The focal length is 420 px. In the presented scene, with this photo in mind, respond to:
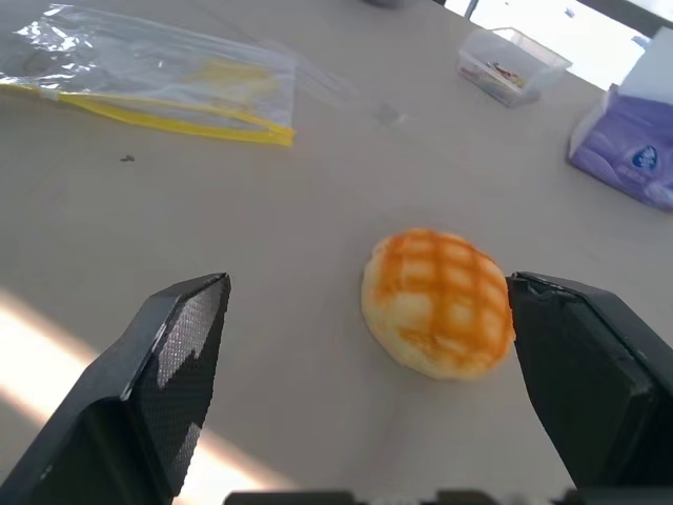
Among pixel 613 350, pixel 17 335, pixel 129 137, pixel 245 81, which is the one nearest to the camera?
pixel 613 350

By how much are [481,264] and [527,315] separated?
0.517 feet

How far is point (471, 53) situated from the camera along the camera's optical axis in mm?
506

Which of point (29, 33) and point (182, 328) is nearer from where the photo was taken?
point (182, 328)

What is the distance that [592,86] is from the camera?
590 millimetres

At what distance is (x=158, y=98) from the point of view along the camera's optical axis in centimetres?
32.1

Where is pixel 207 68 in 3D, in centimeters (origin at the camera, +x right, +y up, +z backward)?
(-11.2, 16.7, -36.8)

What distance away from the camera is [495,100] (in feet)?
1.585

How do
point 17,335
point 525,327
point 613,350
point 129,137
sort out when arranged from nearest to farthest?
point 613,350
point 525,327
point 17,335
point 129,137

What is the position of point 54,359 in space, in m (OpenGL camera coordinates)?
(-0.124, -0.046, -0.181)

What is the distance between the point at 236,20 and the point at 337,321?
383mm

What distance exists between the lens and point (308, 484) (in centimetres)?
17.7

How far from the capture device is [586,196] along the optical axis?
39.1 cm

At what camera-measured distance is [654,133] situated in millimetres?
373

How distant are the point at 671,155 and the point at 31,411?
511 mm

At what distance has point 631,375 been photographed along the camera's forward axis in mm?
60

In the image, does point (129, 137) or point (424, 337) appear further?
point (129, 137)

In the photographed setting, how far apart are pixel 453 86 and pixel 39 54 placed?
1.337 ft

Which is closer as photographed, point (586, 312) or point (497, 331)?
point (586, 312)

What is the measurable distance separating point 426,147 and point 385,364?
22.6cm

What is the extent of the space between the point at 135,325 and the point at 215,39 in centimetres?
41.6

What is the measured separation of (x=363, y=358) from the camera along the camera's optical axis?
0.736 feet

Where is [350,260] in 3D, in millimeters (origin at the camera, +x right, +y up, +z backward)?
(12, -4, -268)
